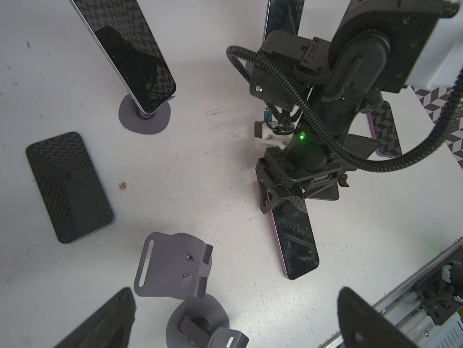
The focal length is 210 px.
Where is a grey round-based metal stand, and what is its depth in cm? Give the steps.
Position in the image: (148, 126)
Opposite edges: (119, 111), (168, 120)
Size in pixels = √((168 - 119)² + (120 - 111)²) = 50 px
Actual size ≈ 8.4 cm
Depth = focal length · actual size / size in pixels = 210 · 8.4 / 50 = 35.3 cm
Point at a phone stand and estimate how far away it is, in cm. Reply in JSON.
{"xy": [175, 260], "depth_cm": 23.5}
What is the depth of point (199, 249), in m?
0.259
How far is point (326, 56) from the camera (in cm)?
21.4
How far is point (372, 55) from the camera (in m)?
0.173
